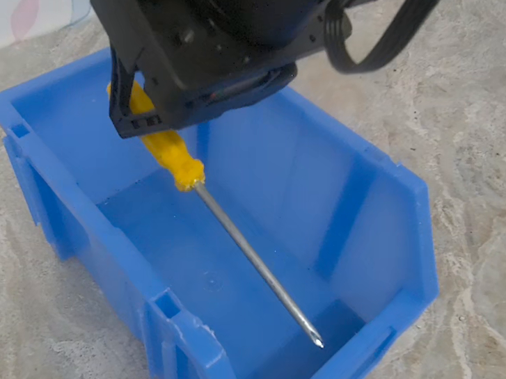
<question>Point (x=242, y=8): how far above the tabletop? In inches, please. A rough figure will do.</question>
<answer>8</answer>
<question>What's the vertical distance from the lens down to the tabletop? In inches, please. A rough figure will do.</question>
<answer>11</answer>
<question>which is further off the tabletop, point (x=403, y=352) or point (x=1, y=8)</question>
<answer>point (x=1, y=8)</answer>
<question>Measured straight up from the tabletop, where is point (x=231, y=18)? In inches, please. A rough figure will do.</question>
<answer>8</answer>
